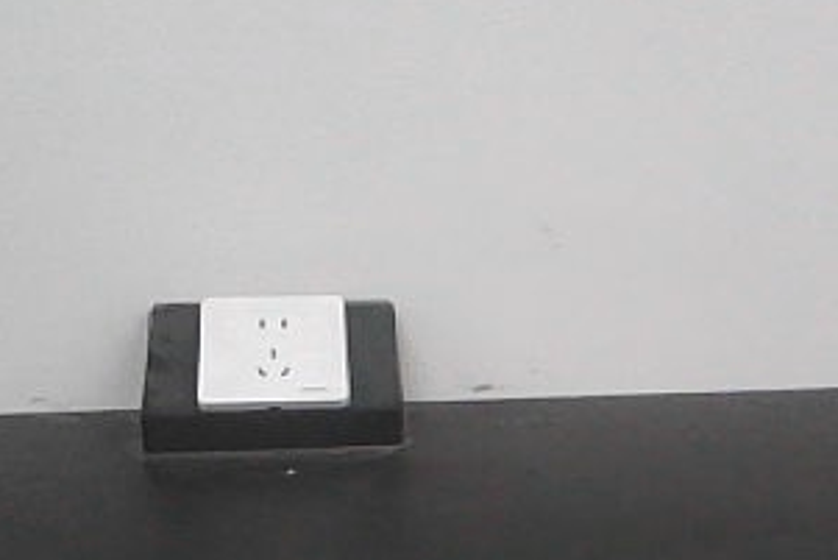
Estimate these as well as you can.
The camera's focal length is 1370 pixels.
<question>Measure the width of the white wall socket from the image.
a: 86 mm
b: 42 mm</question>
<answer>a: 86 mm</answer>
